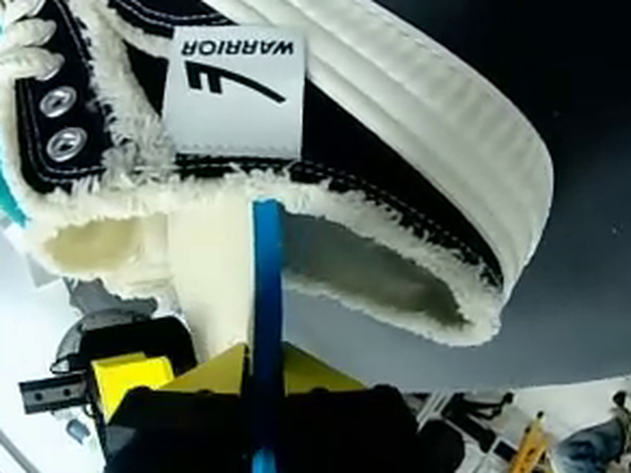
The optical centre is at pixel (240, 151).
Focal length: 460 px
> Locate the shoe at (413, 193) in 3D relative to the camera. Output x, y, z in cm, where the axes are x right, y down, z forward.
(3.5, 0.5, 9.6)
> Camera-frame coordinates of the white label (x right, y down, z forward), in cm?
(-0.4, -2.1, 10.3)
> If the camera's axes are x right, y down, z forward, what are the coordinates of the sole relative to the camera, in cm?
(3.5, -1.7, 9.6)
